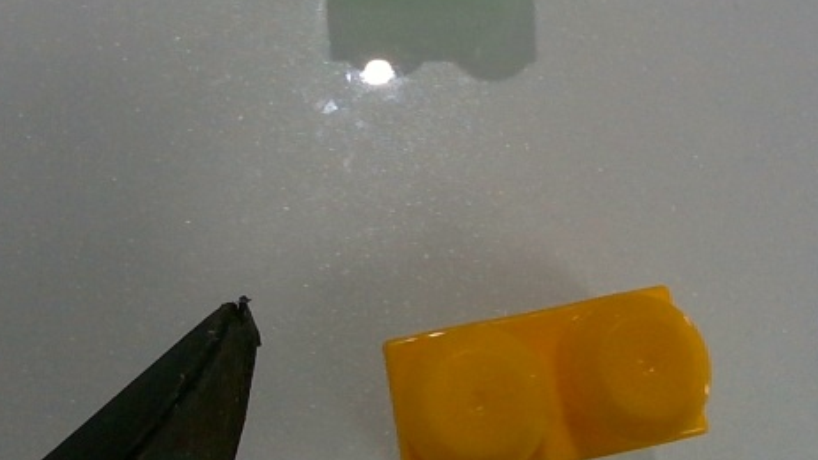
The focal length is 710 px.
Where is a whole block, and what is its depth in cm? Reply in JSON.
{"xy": [549, 390], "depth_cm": 13.3}
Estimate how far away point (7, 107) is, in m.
0.208
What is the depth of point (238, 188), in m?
0.203
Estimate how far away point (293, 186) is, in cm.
20.4
